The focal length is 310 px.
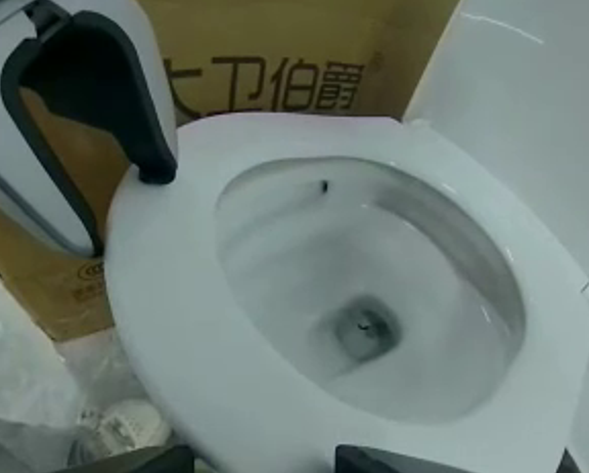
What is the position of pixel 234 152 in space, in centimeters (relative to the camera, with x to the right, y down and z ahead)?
(-3.5, -5.1, 18.6)

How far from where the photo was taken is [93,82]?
140 mm

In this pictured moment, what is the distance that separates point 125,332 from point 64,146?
0.29m

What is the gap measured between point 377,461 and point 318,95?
1.514ft

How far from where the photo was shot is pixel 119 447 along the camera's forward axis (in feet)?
1.12

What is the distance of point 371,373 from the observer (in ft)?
1.26

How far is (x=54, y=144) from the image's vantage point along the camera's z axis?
280 millimetres

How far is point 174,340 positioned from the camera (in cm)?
10.6

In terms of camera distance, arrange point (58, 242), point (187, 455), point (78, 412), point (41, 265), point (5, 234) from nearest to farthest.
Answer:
point (187, 455) < point (58, 242) < point (5, 234) < point (41, 265) < point (78, 412)

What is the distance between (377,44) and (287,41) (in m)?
0.16

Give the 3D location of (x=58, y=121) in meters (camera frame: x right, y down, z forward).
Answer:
(-0.237, -0.129, 0.269)

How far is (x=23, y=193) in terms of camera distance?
3.49 inches

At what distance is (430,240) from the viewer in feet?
1.31

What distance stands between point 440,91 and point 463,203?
0.16m

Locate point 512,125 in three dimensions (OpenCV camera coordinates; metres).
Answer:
(0.251, -0.136, 0.328)

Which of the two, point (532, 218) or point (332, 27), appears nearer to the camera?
point (532, 218)

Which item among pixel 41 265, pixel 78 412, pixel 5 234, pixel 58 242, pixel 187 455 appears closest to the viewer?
pixel 187 455

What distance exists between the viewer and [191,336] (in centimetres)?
10.9

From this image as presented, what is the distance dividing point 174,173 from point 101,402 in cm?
50.2

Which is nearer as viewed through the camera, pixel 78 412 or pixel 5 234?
pixel 5 234

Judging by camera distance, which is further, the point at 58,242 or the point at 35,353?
the point at 35,353

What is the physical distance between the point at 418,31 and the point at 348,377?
1.737ft

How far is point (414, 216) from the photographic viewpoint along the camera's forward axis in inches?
15.58
